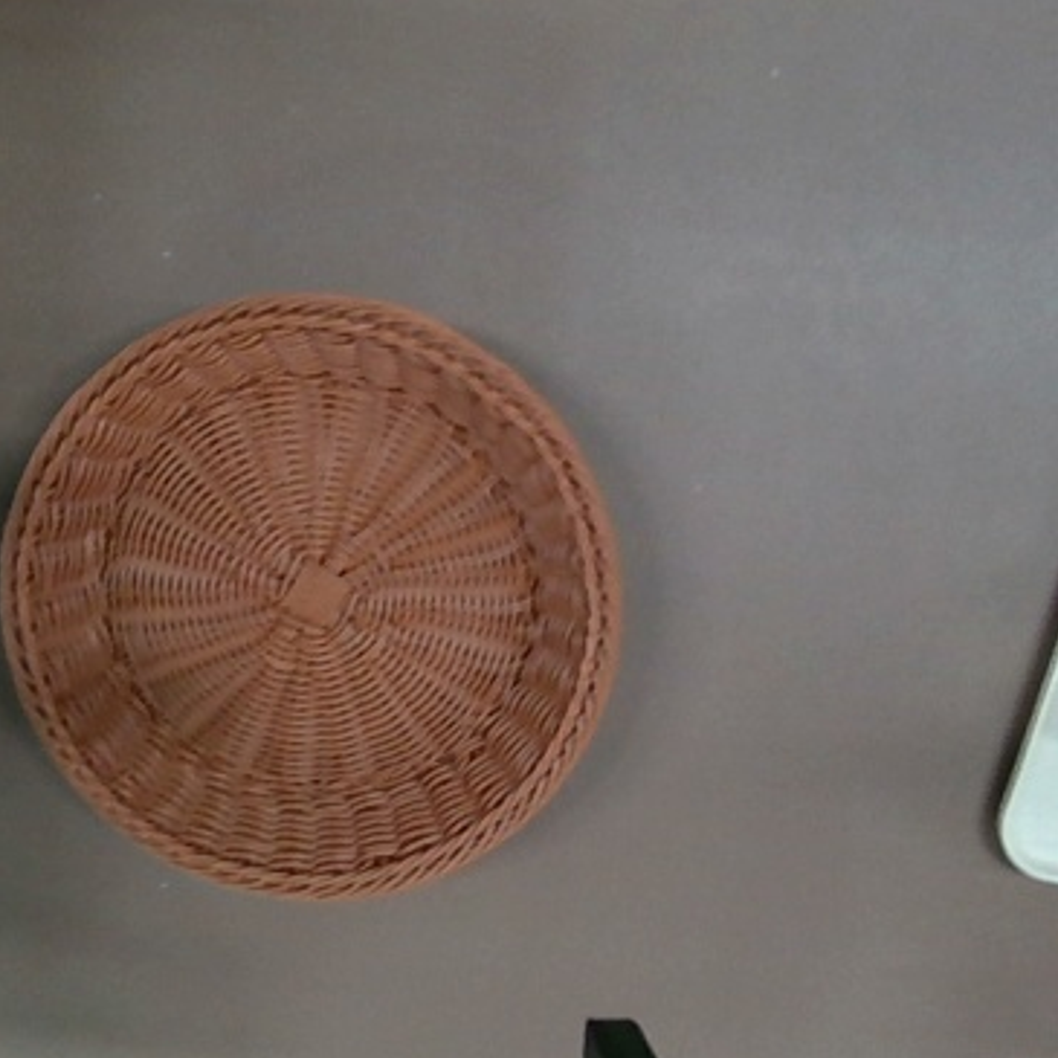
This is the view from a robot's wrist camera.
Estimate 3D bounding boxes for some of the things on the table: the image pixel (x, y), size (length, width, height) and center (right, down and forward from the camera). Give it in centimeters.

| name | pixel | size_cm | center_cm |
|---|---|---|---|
| round wicker basket | [302, 595] | [28.1, 28.1, 5.5] | [-10.5, 3.5, 54.3] |

